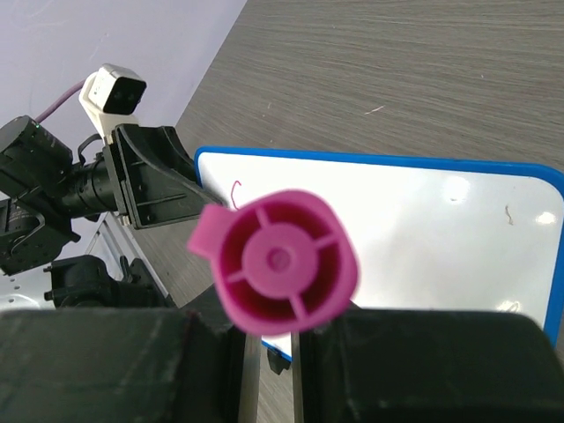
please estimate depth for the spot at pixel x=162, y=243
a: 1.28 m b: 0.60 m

b

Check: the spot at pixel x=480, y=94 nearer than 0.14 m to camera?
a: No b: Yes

a

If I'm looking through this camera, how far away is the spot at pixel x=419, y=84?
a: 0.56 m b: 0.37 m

b

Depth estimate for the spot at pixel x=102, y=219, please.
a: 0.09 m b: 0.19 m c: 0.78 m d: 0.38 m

c

